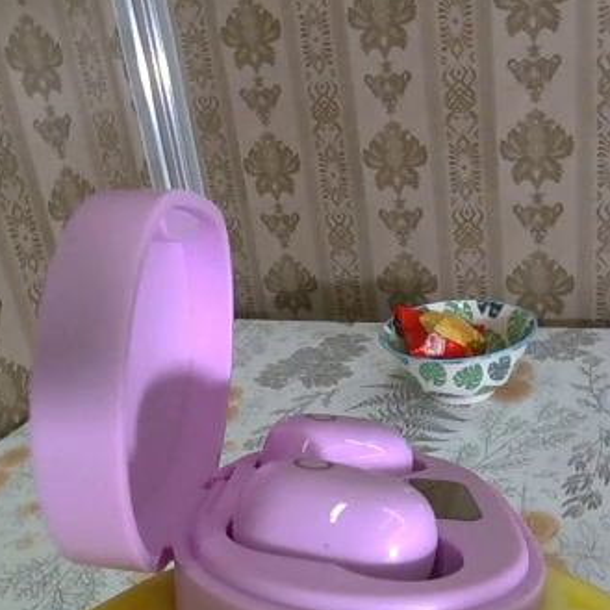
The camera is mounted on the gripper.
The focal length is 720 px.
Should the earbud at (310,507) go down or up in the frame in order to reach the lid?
up
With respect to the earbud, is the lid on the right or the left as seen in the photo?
left
